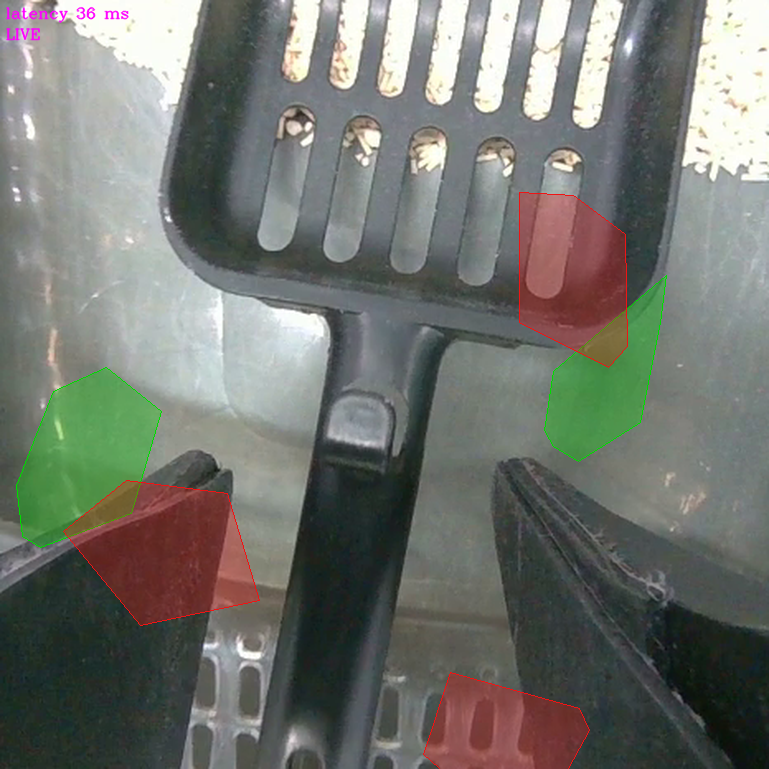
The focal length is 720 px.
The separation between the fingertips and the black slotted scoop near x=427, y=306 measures 0.04 metres.
